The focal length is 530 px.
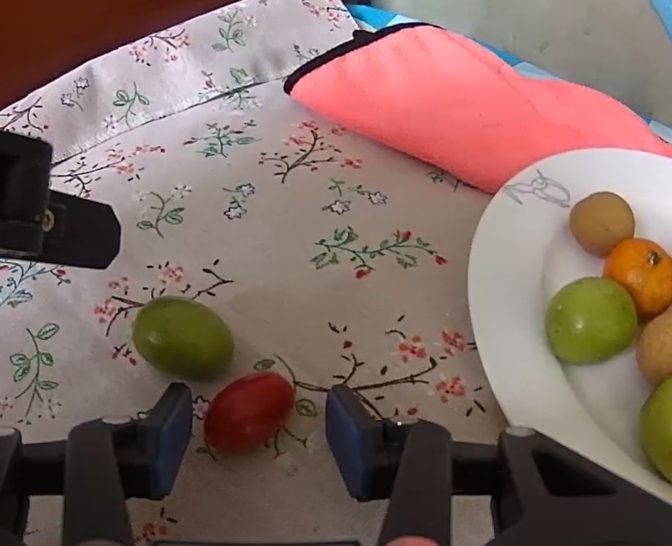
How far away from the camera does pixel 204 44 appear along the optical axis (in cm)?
33.1

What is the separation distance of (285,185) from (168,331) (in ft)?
0.362

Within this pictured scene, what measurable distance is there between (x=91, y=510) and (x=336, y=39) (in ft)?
1.269

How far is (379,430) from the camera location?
0.101 meters

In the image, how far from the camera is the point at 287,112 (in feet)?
1.022

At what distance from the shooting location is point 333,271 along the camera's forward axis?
0.215 meters

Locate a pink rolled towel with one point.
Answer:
[442,112]

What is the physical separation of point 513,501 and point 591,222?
0.156m

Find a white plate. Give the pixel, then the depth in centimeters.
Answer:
(498, 291), 18.9 centimeters

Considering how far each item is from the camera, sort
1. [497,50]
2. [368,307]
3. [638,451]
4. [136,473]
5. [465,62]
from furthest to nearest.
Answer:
[497,50] → [465,62] → [368,307] → [638,451] → [136,473]

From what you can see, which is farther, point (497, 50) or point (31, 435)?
point (497, 50)

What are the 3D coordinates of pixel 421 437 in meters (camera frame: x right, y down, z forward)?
(0.016, 0.029, 0.090)

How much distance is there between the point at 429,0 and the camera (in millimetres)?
421

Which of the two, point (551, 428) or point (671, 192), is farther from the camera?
point (671, 192)

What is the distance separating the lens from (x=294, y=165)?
0.266 m

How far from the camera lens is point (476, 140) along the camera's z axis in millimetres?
253

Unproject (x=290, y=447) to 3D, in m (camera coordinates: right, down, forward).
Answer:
(-0.013, 0.056, 0.164)

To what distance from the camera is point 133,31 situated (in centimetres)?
32.2

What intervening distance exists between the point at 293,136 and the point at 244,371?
0.151 m
